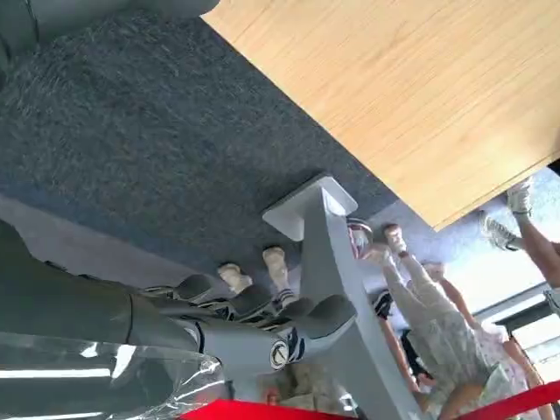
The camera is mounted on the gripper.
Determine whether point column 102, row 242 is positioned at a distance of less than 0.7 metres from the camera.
nope
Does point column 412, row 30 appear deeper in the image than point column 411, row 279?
nope
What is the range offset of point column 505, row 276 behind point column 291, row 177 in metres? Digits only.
1.13
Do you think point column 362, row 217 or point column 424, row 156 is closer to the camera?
point column 424, row 156
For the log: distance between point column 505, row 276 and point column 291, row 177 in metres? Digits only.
1.95
